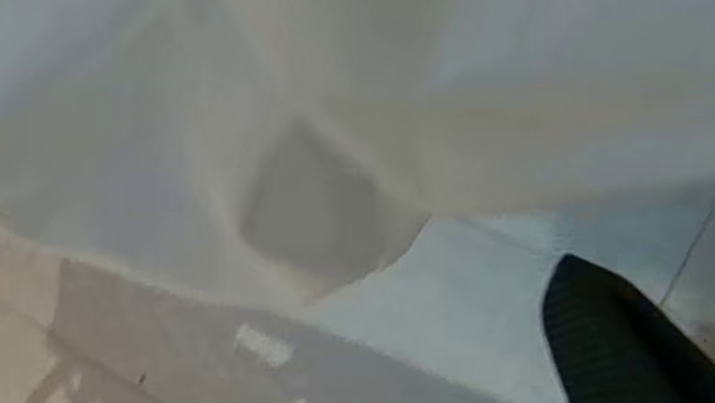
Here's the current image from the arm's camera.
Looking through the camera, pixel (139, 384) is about 62.2cm away.
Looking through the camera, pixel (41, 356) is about 64.7cm away.
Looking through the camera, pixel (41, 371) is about 64.6cm away.
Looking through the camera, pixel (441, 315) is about 56.1cm away.
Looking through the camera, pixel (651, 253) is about 52.8cm away.
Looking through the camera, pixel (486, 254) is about 55.5cm away.
